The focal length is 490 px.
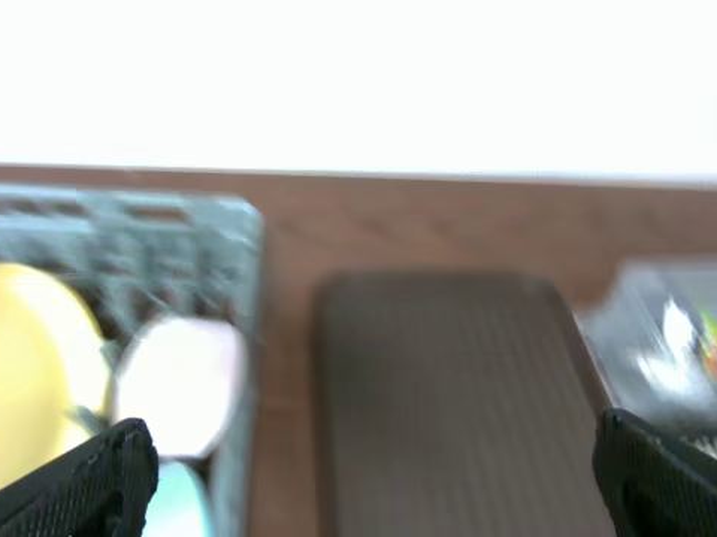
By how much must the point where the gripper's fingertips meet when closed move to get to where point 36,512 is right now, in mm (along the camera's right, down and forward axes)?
(-44, -1, -30)

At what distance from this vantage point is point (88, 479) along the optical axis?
0.250 ft

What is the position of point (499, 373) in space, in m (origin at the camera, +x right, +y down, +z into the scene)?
(0.150, 0.112, 0.511)

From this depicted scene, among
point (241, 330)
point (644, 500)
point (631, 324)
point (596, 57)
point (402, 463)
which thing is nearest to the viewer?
point (644, 500)

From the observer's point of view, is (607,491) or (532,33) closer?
(607,491)

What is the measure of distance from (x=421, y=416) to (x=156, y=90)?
1.551 ft

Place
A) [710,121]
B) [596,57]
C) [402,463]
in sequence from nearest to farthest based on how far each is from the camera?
[402,463] → [596,57] → [710,121]

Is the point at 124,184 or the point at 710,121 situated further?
the point at 710,121

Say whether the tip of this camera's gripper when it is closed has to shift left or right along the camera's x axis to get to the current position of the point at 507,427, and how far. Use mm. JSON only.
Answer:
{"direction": "right", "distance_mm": 146}

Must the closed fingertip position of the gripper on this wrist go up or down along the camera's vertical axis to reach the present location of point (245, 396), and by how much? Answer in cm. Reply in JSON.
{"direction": "down", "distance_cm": 7.8}

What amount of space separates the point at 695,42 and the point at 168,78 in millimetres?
637

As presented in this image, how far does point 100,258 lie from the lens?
0.516 metres

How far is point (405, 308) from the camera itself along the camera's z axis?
1.795ft

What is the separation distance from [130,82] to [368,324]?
0.388 metres

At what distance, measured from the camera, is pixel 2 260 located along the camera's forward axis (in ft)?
1.626

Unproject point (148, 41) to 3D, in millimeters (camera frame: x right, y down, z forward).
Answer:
(-225, -245, 522)

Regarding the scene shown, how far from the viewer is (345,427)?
0.455m

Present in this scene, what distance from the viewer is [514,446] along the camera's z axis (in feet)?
1.521

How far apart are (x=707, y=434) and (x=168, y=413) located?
0.519 meters

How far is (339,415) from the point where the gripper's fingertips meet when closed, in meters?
0.382

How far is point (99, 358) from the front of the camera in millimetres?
396

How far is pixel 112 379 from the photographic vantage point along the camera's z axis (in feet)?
1.321

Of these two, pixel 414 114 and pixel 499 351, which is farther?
pixel 414 114

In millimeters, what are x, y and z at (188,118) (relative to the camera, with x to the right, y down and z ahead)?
(-210, -186, 603)

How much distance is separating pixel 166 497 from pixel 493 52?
55.8 cm

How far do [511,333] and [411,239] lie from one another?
169 millimetres

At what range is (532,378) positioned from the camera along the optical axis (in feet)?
1.680
